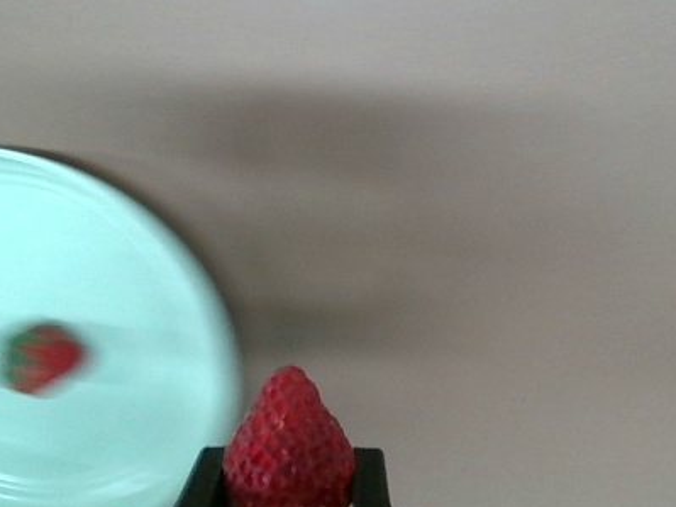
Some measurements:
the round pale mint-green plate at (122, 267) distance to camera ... 29cm
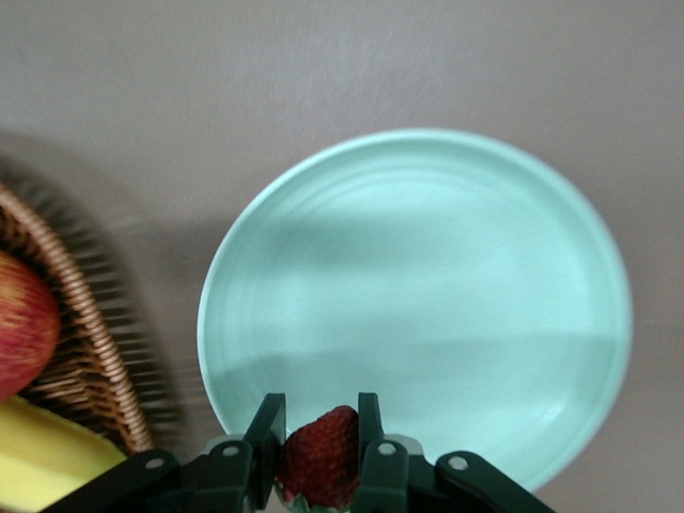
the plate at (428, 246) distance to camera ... 20cm
